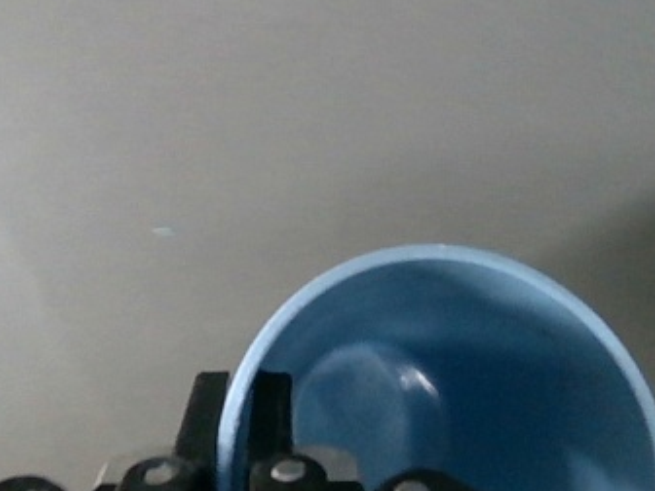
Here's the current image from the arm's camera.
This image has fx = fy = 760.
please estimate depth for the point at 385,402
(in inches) 8.9
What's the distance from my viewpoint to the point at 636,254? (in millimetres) 262
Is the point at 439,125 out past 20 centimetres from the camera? Yes
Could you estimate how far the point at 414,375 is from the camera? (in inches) 8.9
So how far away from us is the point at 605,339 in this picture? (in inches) 6.2
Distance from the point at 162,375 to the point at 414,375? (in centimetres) 24.8
